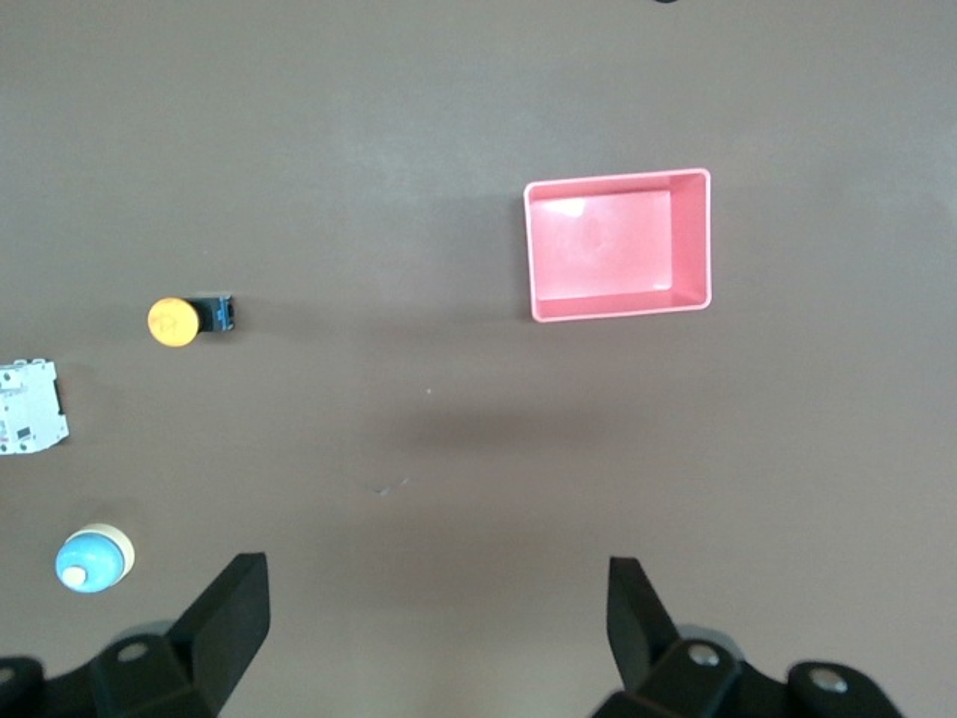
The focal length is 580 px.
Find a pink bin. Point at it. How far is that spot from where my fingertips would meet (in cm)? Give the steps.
Where the fingertips would meet: at (444, 572), depth ≈ 16.4 cm
Pink bin: at (618, 246), depth ≈ 52.2 cm
Ahead = object depth - fingertip depth = 52.2 - 16.4 = 35.8 cm
Right of the fingertips ≈ 13.4 cm
Down from the fingertips ≈ -16.4 cm
Straight-line distance = sqrt(ahead^2 + right^2 + down^2) = sqrt(35.8^2 + 13.4^2 + (-16.4)^2) = 41.6 cm
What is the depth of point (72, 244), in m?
0.516
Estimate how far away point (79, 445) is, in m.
0.553
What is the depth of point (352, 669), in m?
0.607
